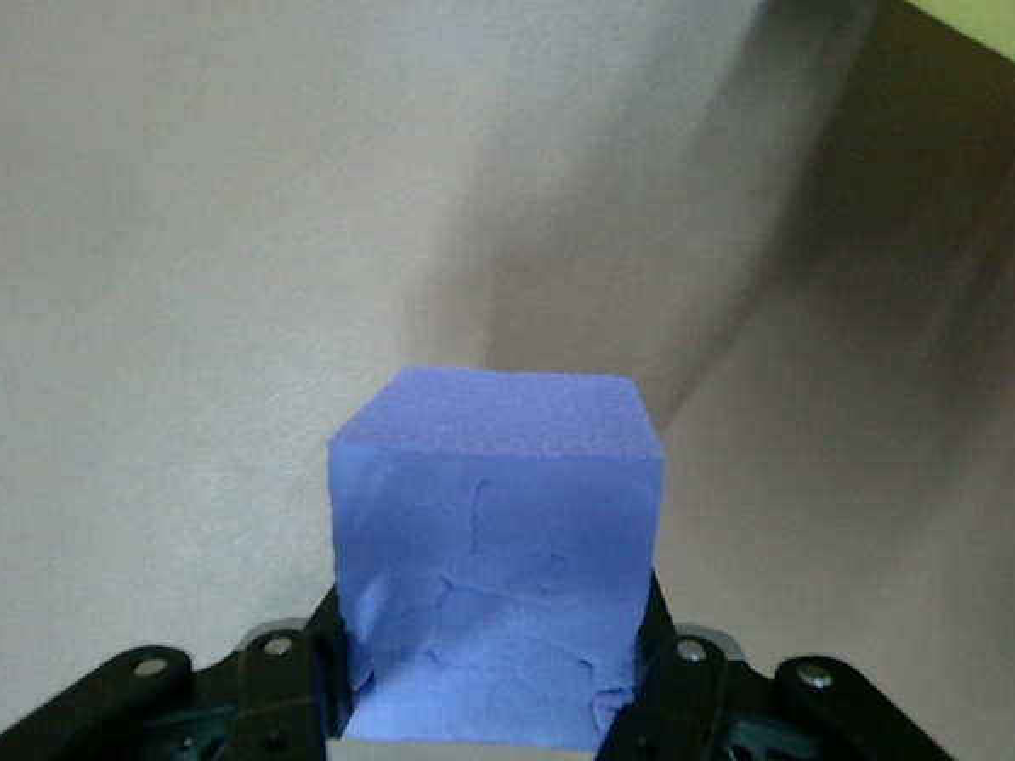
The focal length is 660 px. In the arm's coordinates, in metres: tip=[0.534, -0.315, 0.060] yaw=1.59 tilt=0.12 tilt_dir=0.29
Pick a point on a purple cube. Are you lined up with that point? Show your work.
Purple cube: pixel (495, 559)
Where the gripper would land: (501, 609)
Error right in the image ~ 0.001 m
Error up in the image ~ 0.035 m
Image right, in the arm's axes = (cos(yaw), sin(yaw)) = (cos(1.59), sin(1.59)) = (-0.019, 1.000)
Image up, in the arm's axes = (-sin(yaw), cos(yaw)) = (-1.000, -0.019)
Move = error right * image right + error up * image up = 0.001 * (-0.019, 1.000) + 0.035 * (-1.000, -0.019) = (-0.035, 0.000) m
Goal = tip + move = (0.534, -0.315) + (-0.035, 0.000) = (0.499, -0.315) m
Distance to move = sqrt((-0.035)**2 + 0.000**2) = 0.035 m
Lined up (within 0.02 m)? 0.035 >= 0.02, so no
